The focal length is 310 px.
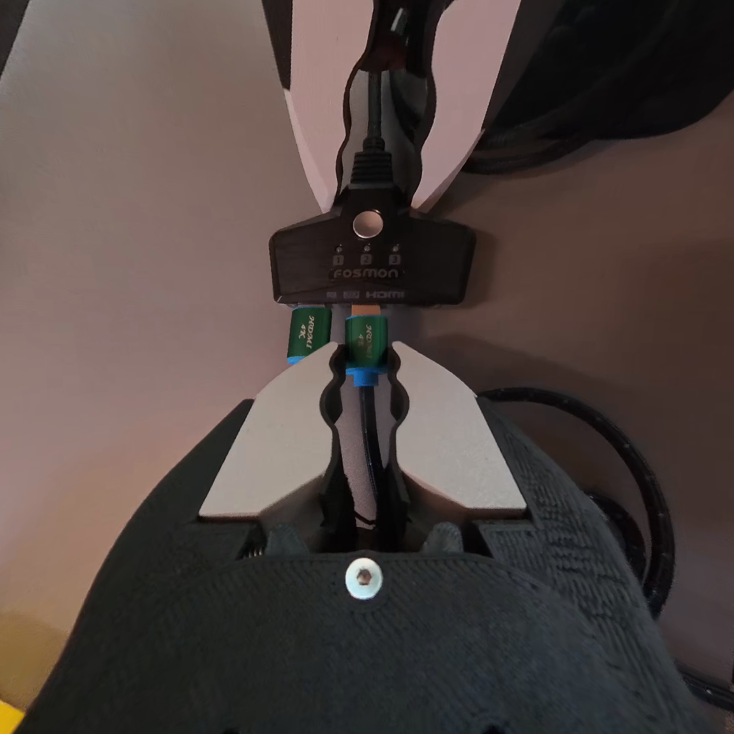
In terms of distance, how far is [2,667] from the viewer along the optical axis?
189 millimetres

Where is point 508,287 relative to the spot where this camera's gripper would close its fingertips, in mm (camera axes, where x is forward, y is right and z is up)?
(17, 74, 32)

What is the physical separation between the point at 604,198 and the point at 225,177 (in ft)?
0.745

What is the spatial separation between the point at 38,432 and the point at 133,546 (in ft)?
0.772

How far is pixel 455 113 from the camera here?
12.3cm

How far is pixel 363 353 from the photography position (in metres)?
0.137

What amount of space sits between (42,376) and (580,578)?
1.024 ft

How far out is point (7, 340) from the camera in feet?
0.746

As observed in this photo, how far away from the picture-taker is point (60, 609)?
187 millimetres

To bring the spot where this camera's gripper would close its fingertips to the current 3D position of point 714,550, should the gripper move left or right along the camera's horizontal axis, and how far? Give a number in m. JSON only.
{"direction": "right", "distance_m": 0.145}

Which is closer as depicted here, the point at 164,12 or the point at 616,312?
the point at 616,312

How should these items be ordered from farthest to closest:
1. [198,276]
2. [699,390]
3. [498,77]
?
[198,276], [699,390], [498,77]

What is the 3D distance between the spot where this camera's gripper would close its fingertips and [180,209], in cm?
17.6

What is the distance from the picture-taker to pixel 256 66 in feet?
0.712

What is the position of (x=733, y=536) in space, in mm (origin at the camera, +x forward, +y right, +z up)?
(127, 151, -70)

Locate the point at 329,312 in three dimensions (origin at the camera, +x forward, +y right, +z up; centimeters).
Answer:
(14.9, -1.8, 2.7)

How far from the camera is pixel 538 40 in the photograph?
10.8cm

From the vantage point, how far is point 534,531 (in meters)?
0.060

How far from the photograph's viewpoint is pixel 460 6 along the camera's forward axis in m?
0.102

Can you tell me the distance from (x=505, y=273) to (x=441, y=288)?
0.047 meters

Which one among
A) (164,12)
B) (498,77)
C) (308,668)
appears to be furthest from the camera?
(164,12)

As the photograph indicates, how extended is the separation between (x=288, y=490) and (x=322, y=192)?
0.139m

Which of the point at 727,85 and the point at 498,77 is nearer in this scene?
the point at 498,77

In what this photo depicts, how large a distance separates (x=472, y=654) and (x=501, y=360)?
5.26 inches

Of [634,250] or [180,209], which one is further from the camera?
[180,209]

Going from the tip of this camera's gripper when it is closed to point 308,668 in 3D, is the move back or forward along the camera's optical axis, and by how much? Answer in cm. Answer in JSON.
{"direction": "back", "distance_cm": 10.3}

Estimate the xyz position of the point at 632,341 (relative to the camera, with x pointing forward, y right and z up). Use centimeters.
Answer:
(14.5, 12.6, 1.2)
